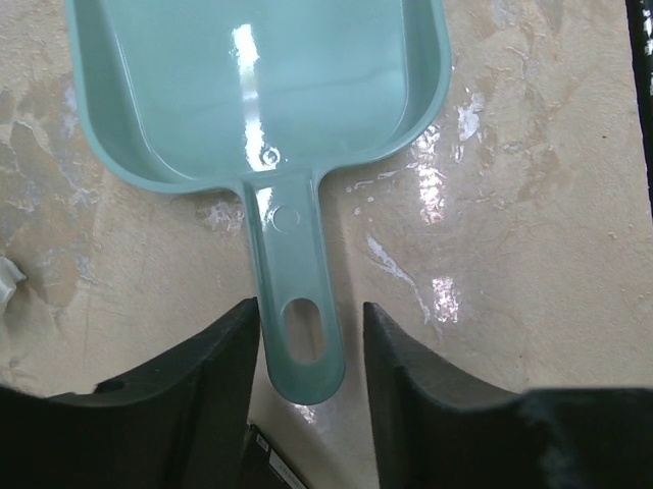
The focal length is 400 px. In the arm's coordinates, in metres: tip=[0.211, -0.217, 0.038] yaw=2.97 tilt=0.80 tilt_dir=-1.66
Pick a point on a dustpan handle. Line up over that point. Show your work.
Dustpan handle: pixel (282, 203)
Spot straight below the gripper: (311, 313)
Offset right in the image ~ -0.010 m
Offset up in the image ~ 0.041 m
Image right, in the arm's axes = (cos(yaw), sin(yaw)) = (cos(2.97), sin(2.97)) = (-0.985, 0.171)
Image up, in the arm's axes = (-sin(yaw), cos(yaw)) = (-0.171, -0.985)
Move = offset right * image right + offset up * image up = -0.010 * (-0.985, 0.171) + 0.041 * (-0.171, -0.985) = (0.003, -0.042) m
Target = tip + move = (0.211, -0.217) + (0.003, -0.042) = (0.214, -0.259) m
Distance to move = sqrt(0.003**2 + (-0.042)**2) = 0.042 m
Already lined up (within 0.02 m)? 0.042 >= 0.02, so no
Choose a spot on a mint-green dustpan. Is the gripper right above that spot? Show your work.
Mint-green dustpan: pixel (250, 97)
Spot straight below the gripper: (311, 313)
Offset right in the image ~ -0.030 m
Offset up in the image ~ 0.089 m
Image right, in the arm's axes = (cos(yaw), sin(yaw)) = (cos(2.97), sin(2.97)) = (-0.985, 0.171)
Image up, in the arm's axes = (-sin(yaw), cos(yaw)) = (-0.171, -0.985)
Move = offset right * image right + offset up * image up = -0.030 * (-0.985, 0.171) + 0.089 * (-0.171, -0.985) = (0.014, -0.093) m
Target = tip + move = (0.211, -0.217) + (0.014, -0.093) = (0.225, -0.310) m
Distance to move = sqrt(0.014**2 + (-0.093)**2) = 0.094 m
Lined up (within 0.02 m)? 0.094 >= 0.02, so no
